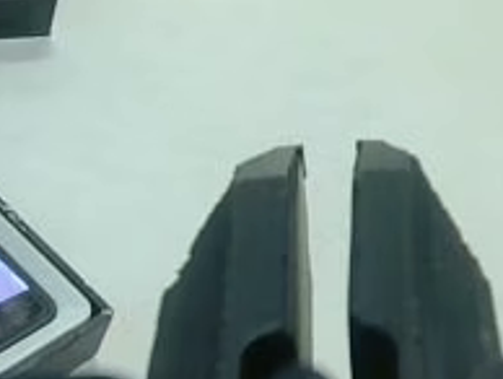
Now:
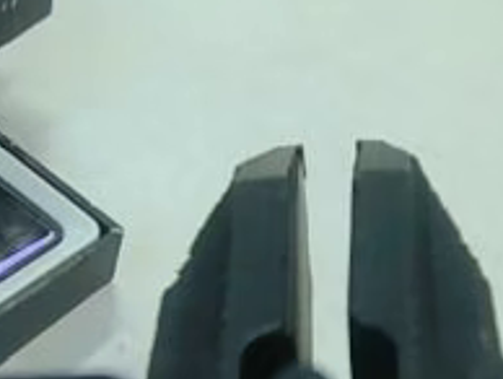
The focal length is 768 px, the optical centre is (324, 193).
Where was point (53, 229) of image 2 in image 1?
[47, 306]
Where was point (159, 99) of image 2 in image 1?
[154, 176]
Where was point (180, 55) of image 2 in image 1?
[178, 133]
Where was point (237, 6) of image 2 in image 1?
[236, 88]
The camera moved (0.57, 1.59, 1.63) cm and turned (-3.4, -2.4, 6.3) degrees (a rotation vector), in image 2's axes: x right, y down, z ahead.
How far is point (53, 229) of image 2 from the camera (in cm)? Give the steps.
Same point in image 1: (47, 306)
Lens distortion: small
With the camera's turn undone = (47, 306) rotated by (3.4, 2.4, -6.3) degrees = (96, 286)
Disparity in y = 286 - 229 = 57 px
Pixels from centre = 286 - 193 = 93 px
Depth = (focal length * move down - pixels from centre * move ahead) / disparity = (768 * 1.59 - 93 * 1.63) / 57 = (1221.12 - 151.59) / 57 = 1069.53 / 57 = 18.8 cm
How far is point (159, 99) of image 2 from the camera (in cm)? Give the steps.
Same point in image 1: (154, 176)
Lens distortion: small
With the camera's turn undone = (154, 176) rotated by (3.4, 2.4, -6.3) degrees = (184, 148)
Disparity in y = 148 - 99 = 49 px
Pixels from centre = 148 - 193 = -45 px
Depth = (focal length * move down - pixels from centre * move ahead) / disparity = (768 * 1.59 - (-45) * 1.63) / 49 = (1221.12 - (-73.35)) / 49 = 1294.47 / 49 = 26.4 cm
